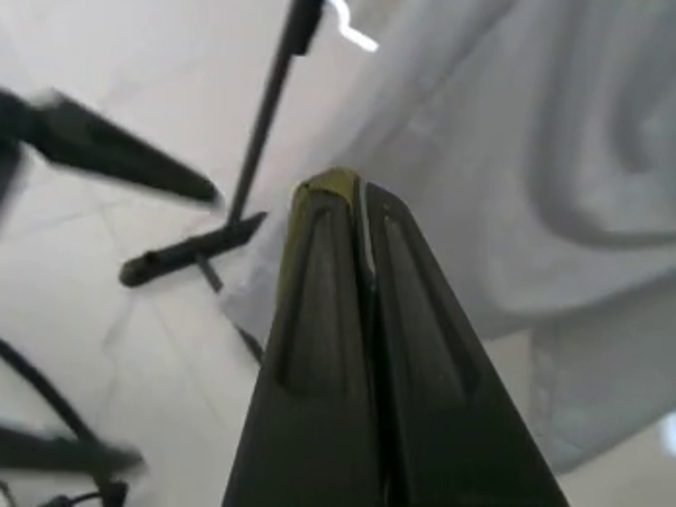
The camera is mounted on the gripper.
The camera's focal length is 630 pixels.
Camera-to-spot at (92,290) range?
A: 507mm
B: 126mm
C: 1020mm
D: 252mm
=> C
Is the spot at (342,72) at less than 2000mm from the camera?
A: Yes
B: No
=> A
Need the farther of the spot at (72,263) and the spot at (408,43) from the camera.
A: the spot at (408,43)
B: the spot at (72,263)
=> B
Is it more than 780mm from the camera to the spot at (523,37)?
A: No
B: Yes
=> A
